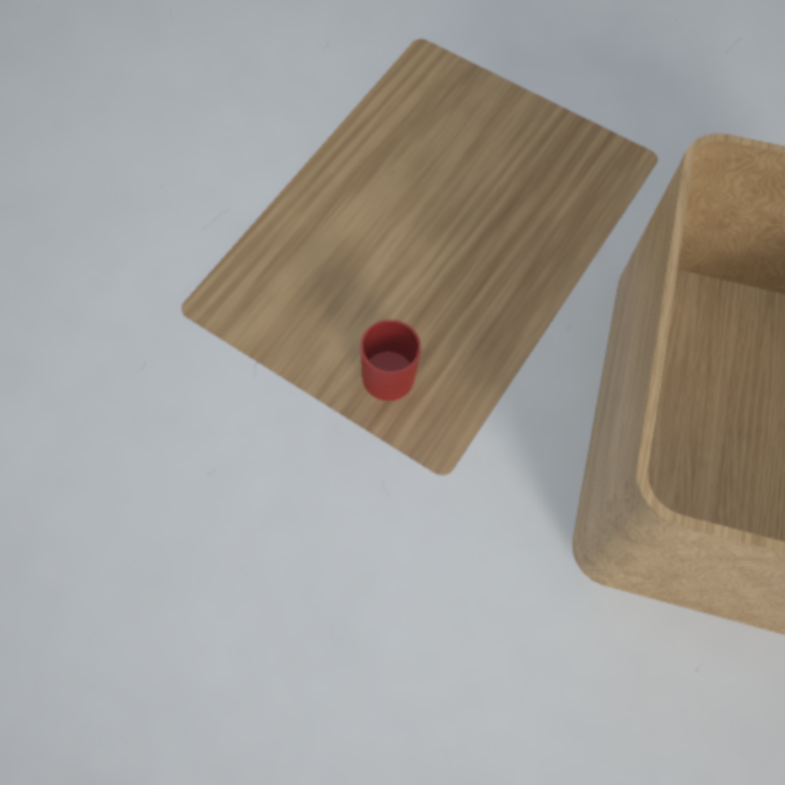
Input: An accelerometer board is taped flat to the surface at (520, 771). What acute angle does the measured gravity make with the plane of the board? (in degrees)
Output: 90°
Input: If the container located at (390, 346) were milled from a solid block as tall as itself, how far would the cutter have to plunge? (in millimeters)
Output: 37 mm
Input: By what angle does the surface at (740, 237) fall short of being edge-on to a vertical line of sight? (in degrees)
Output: 0°
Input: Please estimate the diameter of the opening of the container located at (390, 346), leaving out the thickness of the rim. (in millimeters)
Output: 32 mm
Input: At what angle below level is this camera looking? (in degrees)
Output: 65°
